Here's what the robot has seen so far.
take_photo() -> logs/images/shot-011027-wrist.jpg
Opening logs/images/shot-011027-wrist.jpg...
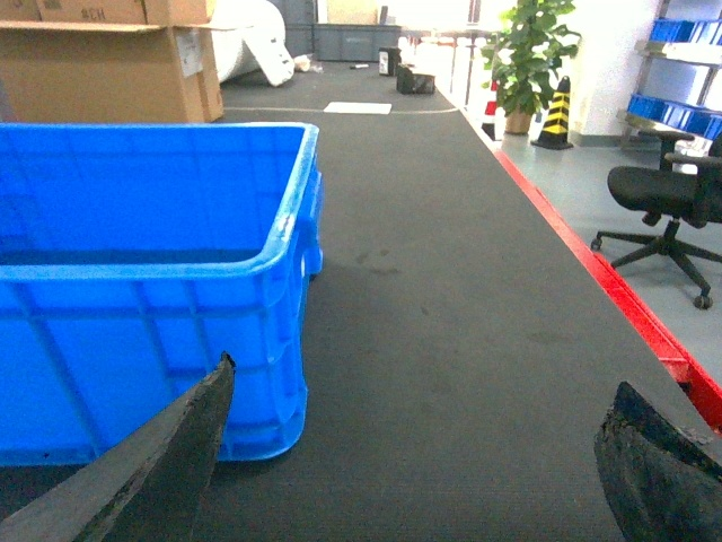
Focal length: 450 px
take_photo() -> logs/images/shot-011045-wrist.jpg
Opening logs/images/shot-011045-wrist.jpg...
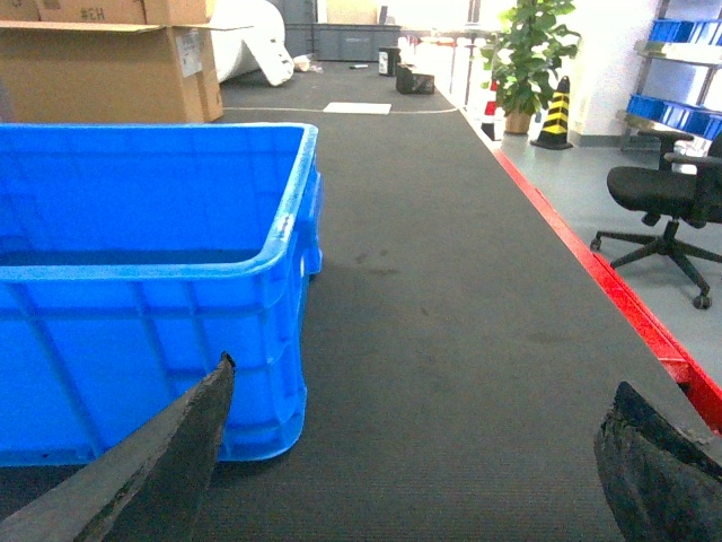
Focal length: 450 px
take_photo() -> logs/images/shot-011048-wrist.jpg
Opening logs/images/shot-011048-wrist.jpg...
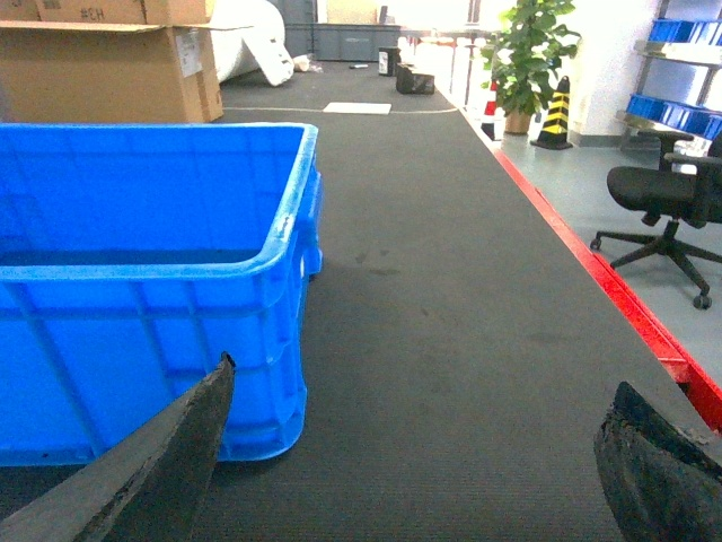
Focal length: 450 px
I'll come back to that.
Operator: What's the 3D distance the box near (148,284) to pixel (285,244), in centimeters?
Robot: 7.8 centimetres
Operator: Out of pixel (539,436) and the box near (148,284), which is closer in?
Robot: The box near (148,284)
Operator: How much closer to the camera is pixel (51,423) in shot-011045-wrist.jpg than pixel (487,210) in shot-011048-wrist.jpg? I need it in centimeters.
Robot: 46.7 centimetres
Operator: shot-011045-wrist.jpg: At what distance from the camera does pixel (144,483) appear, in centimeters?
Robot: 6.9 centimetres
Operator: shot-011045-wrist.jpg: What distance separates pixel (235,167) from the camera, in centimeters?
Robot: 52.8 centimetres
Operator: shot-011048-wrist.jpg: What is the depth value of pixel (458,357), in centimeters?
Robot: 43.7 centimetres
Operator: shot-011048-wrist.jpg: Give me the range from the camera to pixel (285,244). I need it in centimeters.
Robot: 27.0 centimetres
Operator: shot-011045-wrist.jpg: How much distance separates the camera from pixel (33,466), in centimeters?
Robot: 32.4 centimetres
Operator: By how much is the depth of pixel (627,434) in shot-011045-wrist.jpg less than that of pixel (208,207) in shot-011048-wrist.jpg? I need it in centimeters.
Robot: 46.3 centimetres
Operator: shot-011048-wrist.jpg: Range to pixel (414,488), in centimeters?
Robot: 32.1 centimetres
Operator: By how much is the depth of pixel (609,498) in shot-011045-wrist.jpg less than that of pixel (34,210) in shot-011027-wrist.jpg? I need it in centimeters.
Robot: 45.5 centimetres
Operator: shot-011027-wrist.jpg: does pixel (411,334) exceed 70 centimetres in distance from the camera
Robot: Nope
